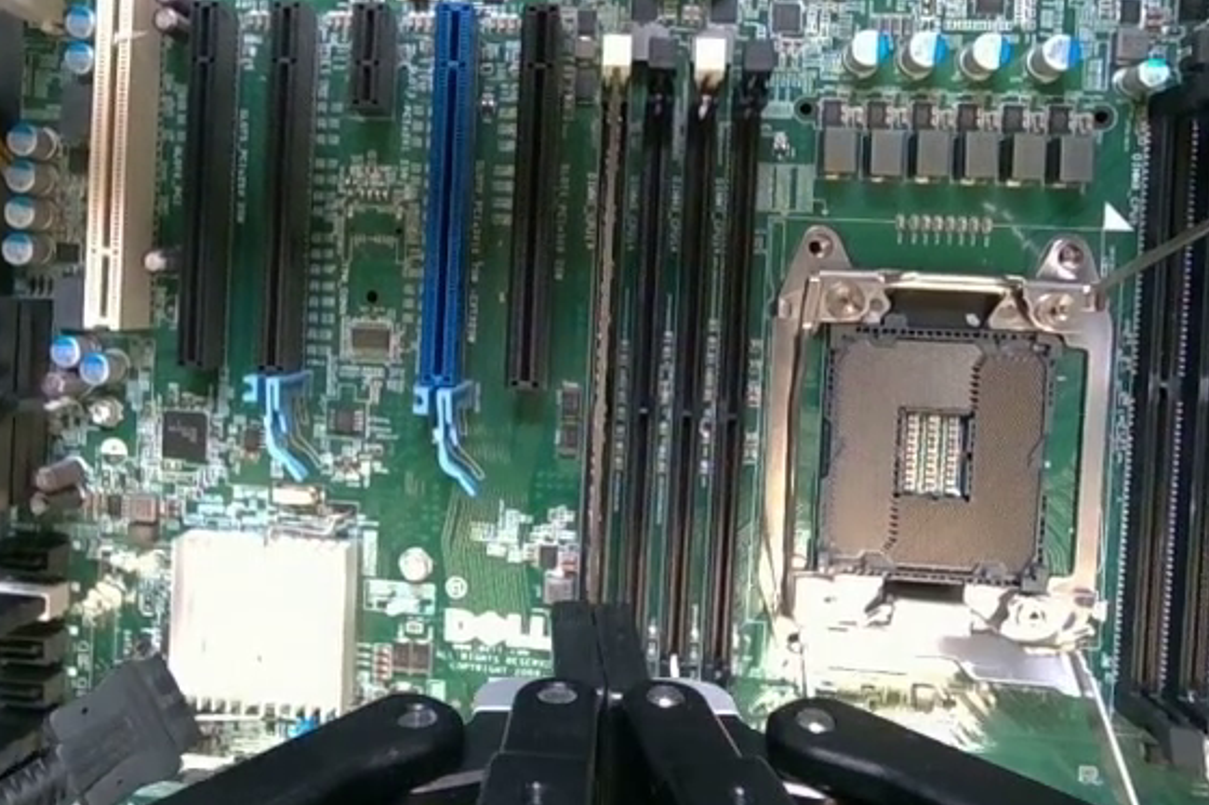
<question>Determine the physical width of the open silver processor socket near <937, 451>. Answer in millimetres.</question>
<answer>77 mm</answer>
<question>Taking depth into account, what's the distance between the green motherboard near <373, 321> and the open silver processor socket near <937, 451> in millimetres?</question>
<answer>139 mm</answer>
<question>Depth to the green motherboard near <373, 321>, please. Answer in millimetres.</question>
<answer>213 mm</answer>
